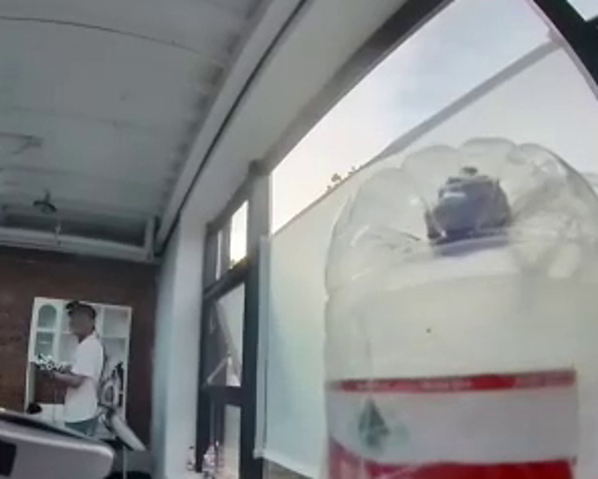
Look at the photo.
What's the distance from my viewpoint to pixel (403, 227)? Maybe 7.6 in.
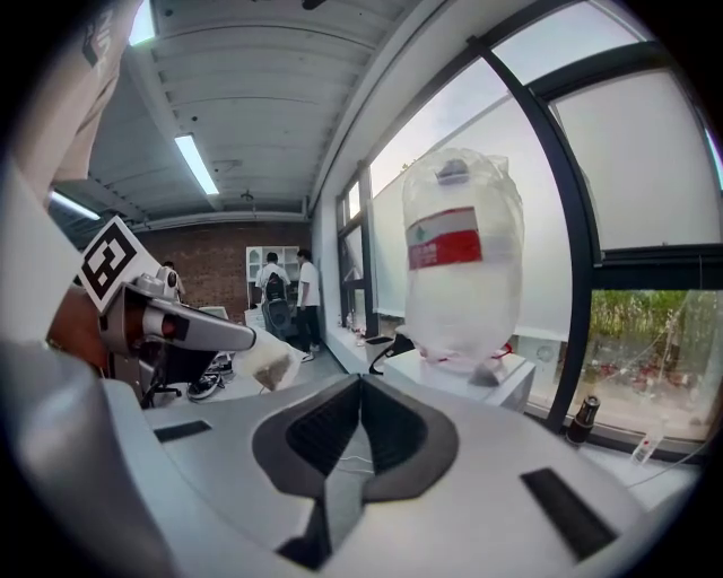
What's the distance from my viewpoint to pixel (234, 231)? Maybe 112.3 in.
